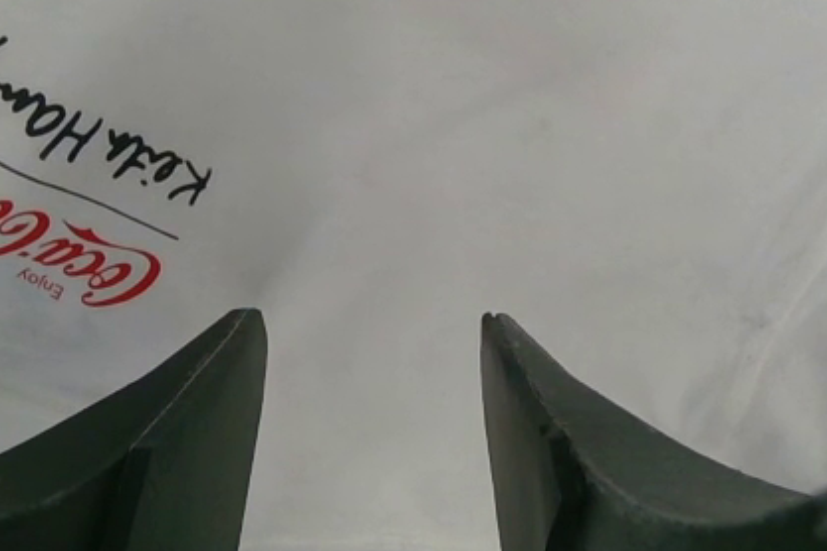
In the left-right direction, how far is the white cloth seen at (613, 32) from the fingers? A rough figure will do. Say it as you would aloud.
Right six centimetres
Depth reading at the white cloth? A rough figure will do. Say it as you would aloud.
Twenty-one centimetres
